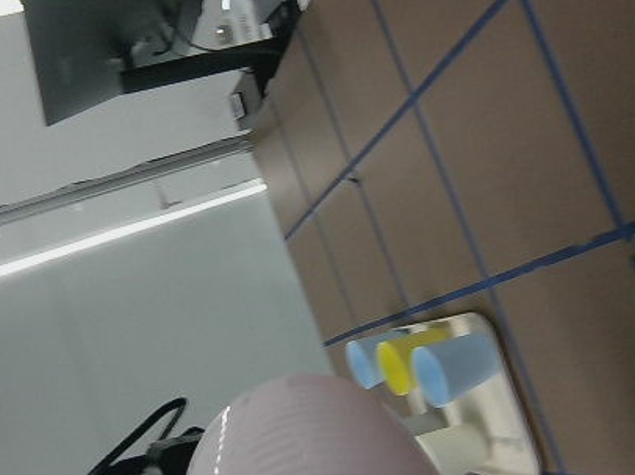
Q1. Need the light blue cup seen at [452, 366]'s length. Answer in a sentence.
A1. End to end, the light blue cup seen at [452, 366] spans about 10.5cm.

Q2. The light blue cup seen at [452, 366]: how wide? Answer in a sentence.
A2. The true width of the light blue cup seen at [452, 366] is 6.4cm.

